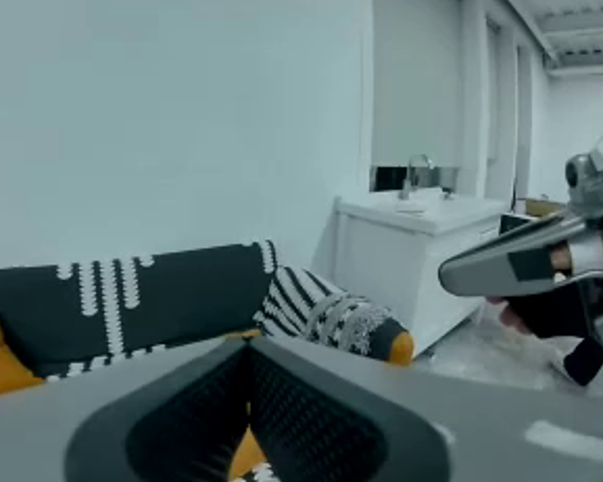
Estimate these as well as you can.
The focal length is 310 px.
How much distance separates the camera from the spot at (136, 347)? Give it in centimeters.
It's about 91.9 centimeters away.

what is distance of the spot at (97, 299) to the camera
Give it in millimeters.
Maybe 836 millimeters.

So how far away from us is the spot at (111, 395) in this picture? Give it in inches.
The camera is 2.7 inches from the spot at (111, 395).

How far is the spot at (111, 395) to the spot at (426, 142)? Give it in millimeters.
They're about 2466 millimeters apart.

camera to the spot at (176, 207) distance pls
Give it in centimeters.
Around 101.8 centimeters.

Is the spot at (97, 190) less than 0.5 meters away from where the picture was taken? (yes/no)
No

